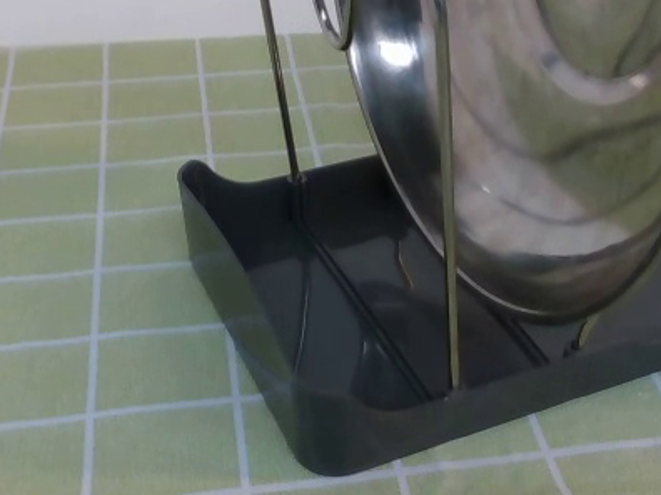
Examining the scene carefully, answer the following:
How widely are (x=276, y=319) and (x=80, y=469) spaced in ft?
0.330

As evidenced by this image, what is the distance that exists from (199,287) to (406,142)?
0.338ft

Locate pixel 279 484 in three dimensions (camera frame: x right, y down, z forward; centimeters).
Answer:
(-1.7, 7.8, 32.7)

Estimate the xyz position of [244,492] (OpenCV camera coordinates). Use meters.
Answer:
(-0.028, 0.080, 0.324)

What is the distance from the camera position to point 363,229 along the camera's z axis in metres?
0.451

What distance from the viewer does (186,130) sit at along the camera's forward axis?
52.4cm

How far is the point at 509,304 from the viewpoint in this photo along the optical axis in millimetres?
351

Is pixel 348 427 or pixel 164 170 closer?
pixel 348 427

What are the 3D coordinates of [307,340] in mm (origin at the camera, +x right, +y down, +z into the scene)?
(-9, 36, 389)

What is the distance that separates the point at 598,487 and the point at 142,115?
0.319m

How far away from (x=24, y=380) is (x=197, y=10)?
304mm

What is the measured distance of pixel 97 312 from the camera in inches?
15.83

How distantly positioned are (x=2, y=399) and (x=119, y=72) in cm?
26.4

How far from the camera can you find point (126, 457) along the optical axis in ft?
1.107

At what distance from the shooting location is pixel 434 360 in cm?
37.8

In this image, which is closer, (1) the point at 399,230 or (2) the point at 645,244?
(2) the point at 645,244

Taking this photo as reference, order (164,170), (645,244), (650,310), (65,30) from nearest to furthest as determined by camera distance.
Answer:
(645,244), (650,310), (164,170), (65,30)

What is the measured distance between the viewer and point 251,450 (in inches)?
13.35

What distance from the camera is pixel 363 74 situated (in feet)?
1.348

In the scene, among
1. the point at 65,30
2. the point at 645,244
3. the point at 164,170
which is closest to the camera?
the point at 645,244

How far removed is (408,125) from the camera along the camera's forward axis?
40.7cm

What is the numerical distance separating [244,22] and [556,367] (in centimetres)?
34.9

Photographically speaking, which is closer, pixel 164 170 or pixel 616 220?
pixel 616 220
